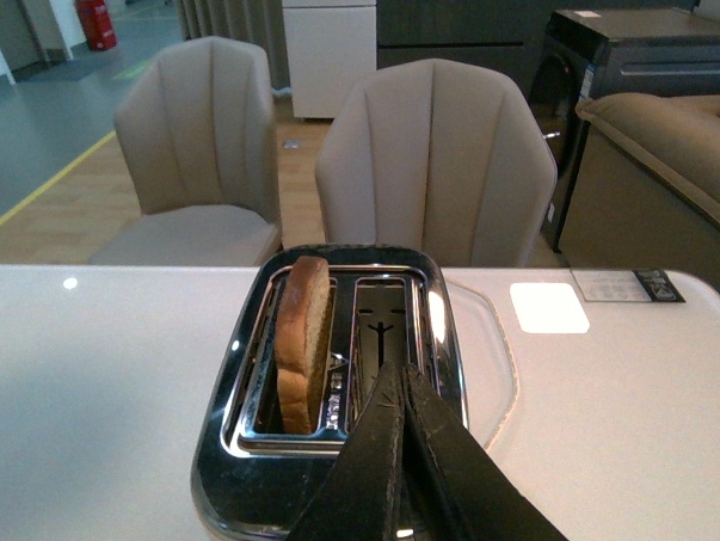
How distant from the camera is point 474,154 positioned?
41.33 inches

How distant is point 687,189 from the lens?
1154 millimetres

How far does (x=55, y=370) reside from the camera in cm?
56.7

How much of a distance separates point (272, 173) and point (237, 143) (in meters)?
0.13

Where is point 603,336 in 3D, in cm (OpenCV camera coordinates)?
(30.7, 8.3, 59.6)

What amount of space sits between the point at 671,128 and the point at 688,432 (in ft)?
3.55

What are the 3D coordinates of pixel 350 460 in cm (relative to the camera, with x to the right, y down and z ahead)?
(-0.1, 2.8, 7.0)

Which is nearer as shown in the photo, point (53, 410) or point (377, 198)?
point (53, 410)

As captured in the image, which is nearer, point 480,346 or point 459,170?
point 480,346

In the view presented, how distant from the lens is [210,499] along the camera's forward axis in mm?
234

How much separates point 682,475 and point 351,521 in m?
0.52

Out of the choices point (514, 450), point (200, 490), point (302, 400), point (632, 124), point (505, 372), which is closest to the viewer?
point (200, 490)

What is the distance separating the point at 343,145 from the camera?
100.4 centimetres

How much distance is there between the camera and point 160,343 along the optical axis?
1.972 feet

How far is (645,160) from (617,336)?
0.96m

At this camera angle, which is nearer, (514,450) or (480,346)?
(514,450)

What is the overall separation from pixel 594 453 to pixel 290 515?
1.194 ft

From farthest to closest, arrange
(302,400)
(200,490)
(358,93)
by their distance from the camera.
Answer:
(358,93) > (302,400) > (200,490)

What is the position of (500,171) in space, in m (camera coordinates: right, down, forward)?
(0.305, -0.215, 1.030)

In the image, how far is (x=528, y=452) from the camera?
18.35 inches

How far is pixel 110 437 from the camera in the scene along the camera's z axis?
19.34 inches

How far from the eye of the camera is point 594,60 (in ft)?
5.52

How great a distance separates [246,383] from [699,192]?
48.32 inches
